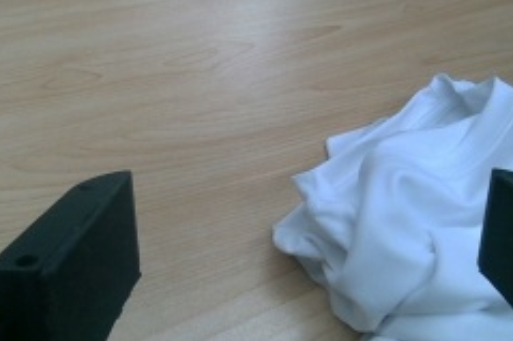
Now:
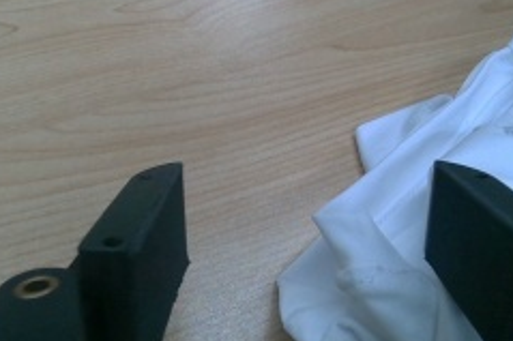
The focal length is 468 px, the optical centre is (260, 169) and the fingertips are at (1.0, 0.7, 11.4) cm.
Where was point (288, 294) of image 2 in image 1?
[279, 231]
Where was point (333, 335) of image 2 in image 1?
[302, 245]
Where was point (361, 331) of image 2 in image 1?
[317, 240]
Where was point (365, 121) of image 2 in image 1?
[335, 134]
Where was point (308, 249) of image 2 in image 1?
[294, 210]
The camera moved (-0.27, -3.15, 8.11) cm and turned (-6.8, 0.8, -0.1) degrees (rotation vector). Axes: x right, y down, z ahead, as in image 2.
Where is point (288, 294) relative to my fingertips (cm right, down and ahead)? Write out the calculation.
Same point in image 1: (279, 231)
Lens distortion: small
Corrected for the turn = (279, 231) rotated by (6.8, -0.8, 0.1) degrees = (272, 175)
Shift in y = 175 - 294 = -119 px
Pixels from centre = 175 - 169 = 6 px
Depth = (focal length · move down - pixels from centre · move ahead) / shift = (468 · (-3.15) - 6 · 8.11) / (-119) = (-1474.2 - 48.66) / (-119) = -1522.86 / (-119) = 12.8 cm
Right of the camera = (x - centre x) · depth / focal length = (288 - 260) · 12.8 / 468 = 0.8 cm
Down from the camera = (y - centre y) · depth / focal length = (294 - 169) · 12.8 / 468 = 3.4 cm
From the fingertips = (right, down, depth) - fingertips = (0.8, 3.4, 12.8) - (1.0, 0.7, 11.4) = (-0.2, 2.7, 1.4) cm
Between the fingers? no
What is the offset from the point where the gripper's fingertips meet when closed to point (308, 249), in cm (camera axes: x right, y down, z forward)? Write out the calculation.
Same point in image 1: (294, 210)
Lens distortion: small
Corrected for the turn = (294, 210) rotated by (6.8, -0.8, 0.1) degrees = (287, 154)
Shift in y = 154 - 249 = -95 px
Pixels from centre = 154 - 169 = -15 px
Depth = (focal length · move down - pixels from centre · move ahead) / shift = (468 · (-3.15) - (-15) · 8.11) / (-95) = (-1474.2 - (-121.65)) / (-95) = -1352.55 / (-95) = 14.2 cm
Right of the camera = (x - centre x) · depth / focal length = (308 - 260) · 14.2 / 468 = 1.5 cm
Down from the camera = (y - centre y) · depth / focal length = (249 - 169) · 14.2 / 468 = 2.4 cm
From the fingertips = (right, down, depth) - fingertips = (1.5, 2.4, 14.2) - (1.0, 0.7, 11.4) = (0.5, 1.7, 2.8) cm
Between the fingers? no
